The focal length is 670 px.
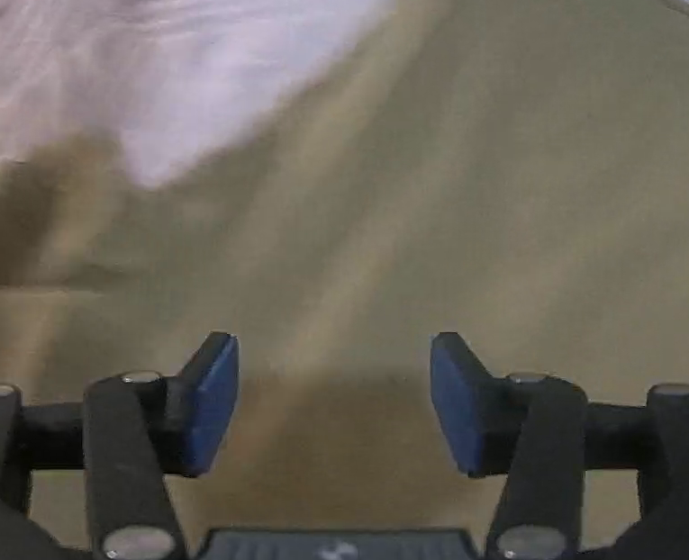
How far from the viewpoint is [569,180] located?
1.299ft

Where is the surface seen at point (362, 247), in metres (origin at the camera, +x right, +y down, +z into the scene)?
(0.010, -0.018, 0.370)

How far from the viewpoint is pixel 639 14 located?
0.457 metres

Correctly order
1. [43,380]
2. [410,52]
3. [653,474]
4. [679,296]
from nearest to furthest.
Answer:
[653,474] → [43,380] → [679,296] → [410,52]

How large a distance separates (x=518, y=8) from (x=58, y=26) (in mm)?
342

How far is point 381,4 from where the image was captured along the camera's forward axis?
17.93 inches

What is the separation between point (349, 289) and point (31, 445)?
0.917 ft

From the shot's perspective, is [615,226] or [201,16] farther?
[201,16]

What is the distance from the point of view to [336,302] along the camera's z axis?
35.7 centimetres

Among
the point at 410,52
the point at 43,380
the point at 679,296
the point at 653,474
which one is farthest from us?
the point at 410,52

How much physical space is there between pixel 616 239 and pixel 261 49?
265 millimetres

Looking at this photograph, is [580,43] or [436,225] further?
[580,43]

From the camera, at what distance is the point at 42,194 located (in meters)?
0.347

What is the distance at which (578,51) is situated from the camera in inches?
17.21

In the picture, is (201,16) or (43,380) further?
(201,16)

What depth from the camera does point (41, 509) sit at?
305 mm

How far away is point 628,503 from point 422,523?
4.06 inches

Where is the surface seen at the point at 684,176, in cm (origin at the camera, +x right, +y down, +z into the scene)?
(22.8, -6.3, 40.0)

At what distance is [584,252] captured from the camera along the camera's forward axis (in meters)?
0.377

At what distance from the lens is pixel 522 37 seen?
0.437 m

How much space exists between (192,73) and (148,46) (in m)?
0.043

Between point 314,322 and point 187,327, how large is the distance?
0.219 feet

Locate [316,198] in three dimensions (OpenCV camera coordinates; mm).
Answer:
(-16, -46, 378)
